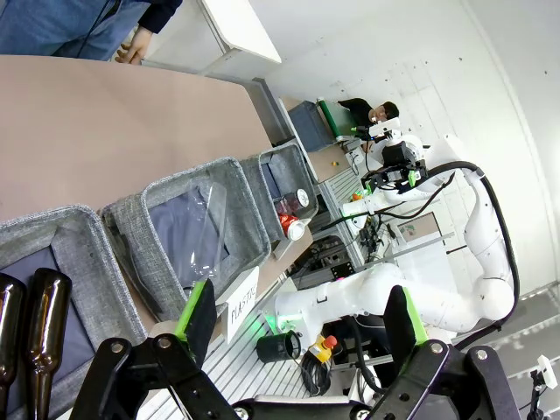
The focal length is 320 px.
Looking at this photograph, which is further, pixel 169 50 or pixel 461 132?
pixel 461 132

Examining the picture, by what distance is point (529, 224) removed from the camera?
283.8 centimetres

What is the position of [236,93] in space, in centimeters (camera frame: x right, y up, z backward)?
(-14.3, 40.2, -99.4)

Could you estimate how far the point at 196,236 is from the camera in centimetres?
60.6

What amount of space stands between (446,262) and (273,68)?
286.1 centimetres

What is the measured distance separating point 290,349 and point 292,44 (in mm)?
3225

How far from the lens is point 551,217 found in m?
2.651

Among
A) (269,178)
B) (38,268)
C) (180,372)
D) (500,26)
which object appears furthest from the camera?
(500,26)

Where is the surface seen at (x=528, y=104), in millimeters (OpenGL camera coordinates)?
(2633, 1167, -2483)

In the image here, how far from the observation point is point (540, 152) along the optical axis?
2557 mm

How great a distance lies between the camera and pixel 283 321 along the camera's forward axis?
3.082ft

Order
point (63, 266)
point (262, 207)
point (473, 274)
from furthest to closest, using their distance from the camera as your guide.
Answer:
point (473, 274), point (262, 207), point (63, 266)

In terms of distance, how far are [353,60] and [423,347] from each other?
11.900ft

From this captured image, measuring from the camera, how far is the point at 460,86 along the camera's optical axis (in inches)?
110.39

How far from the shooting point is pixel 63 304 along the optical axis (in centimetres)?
30.2

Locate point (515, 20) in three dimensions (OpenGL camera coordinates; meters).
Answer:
(2.533, 2.083, -2.239)

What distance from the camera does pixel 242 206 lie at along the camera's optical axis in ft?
2.164

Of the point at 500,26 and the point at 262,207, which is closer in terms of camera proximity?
the point at 262,207

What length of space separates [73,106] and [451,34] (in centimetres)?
356.3

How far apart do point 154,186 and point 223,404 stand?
391mm

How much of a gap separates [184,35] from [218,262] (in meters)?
1.802

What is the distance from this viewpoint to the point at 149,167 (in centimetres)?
56.5
